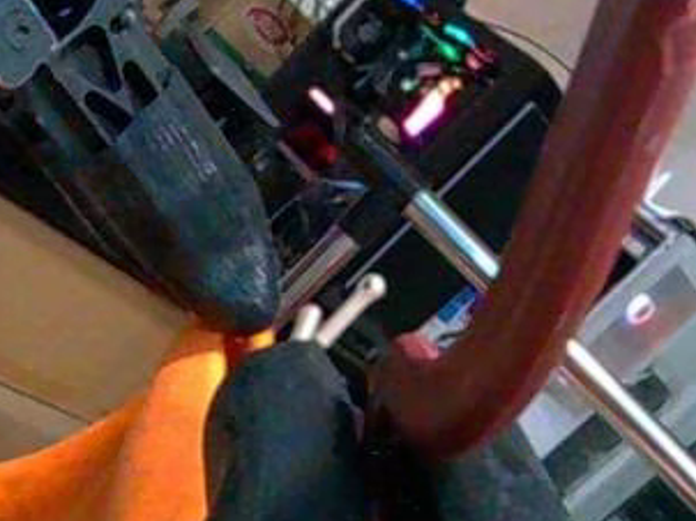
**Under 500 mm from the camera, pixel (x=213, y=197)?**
Yep.

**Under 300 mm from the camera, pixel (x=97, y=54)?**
Yep.

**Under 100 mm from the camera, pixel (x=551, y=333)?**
Yep.

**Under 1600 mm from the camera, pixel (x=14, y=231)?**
Yep.

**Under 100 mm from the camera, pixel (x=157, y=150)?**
Nope.

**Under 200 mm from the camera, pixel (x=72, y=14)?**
Yep.

